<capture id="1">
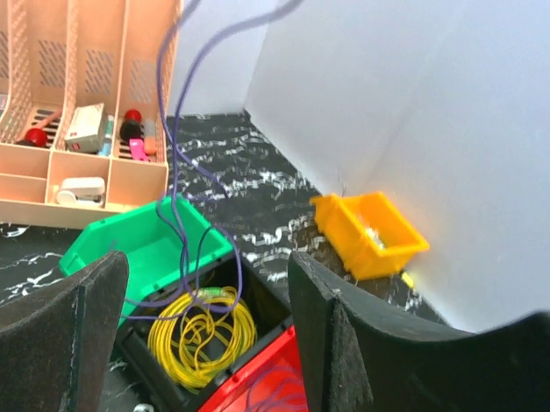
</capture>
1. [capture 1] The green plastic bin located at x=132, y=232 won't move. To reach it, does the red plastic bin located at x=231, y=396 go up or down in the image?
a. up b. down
a. up
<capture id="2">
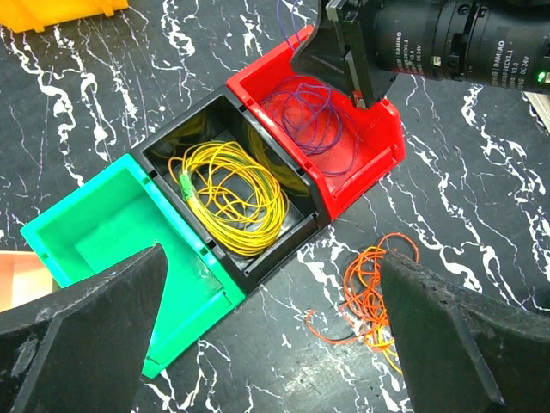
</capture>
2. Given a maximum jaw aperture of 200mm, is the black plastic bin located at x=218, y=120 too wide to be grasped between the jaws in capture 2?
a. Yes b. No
b. No
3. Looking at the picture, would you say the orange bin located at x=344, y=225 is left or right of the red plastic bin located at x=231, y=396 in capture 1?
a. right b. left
a. right
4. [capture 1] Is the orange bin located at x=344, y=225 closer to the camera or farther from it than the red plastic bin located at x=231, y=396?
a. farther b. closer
a. farther
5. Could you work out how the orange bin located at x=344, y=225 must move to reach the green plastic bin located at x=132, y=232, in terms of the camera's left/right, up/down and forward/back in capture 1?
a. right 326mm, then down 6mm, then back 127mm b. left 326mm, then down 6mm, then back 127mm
b. left 326mm, then down 6mm, then back 127mm
